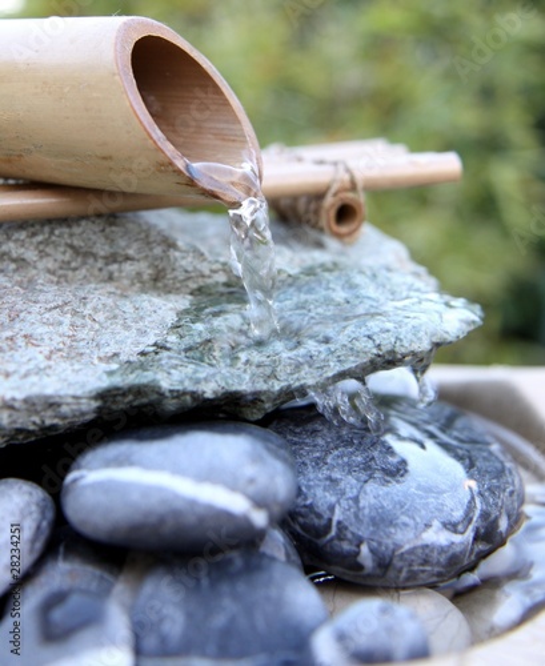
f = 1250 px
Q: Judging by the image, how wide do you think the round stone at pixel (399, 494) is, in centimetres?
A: Around 6.1cm.
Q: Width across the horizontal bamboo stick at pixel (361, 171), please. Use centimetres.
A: Around 1.1cm.
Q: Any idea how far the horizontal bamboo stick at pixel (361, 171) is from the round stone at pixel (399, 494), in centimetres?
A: Around 13.0cm.
